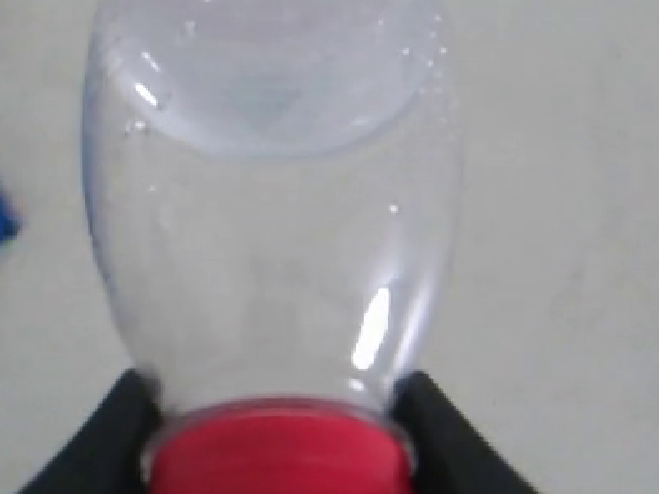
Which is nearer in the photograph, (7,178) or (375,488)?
(375,488)

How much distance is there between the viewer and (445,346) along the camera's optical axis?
0.35 meters

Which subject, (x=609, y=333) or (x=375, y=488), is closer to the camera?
(x=375, y=488)

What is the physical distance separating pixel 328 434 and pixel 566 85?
32.2 centimetres

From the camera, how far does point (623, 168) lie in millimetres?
376

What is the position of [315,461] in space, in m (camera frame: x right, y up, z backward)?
(-0.002, -0.022, -0.086)

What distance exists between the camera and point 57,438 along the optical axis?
1.045ft

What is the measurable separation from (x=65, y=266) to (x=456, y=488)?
0.27 meters

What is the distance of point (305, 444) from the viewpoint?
0.09 m

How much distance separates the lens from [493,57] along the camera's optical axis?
37.5 centimetres

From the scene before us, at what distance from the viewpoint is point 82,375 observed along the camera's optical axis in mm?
323

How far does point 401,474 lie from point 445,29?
0.31 m

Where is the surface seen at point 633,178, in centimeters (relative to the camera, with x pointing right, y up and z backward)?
(13.5, 3.1, -37.6)

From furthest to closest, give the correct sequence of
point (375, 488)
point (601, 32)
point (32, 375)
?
point (601, 32) → point (32, 375) → point (375, 488)

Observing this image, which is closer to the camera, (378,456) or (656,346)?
(378,456)

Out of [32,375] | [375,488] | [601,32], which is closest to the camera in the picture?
[375,488]

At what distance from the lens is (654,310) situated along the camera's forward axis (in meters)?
0.37

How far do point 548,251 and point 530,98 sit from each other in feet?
0.23

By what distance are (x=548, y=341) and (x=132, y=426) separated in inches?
11.29

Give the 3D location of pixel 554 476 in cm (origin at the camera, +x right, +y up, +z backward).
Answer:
(9.2, -9.4, -34.9)

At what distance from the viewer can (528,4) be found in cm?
38.2

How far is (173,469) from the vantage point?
8.6cm
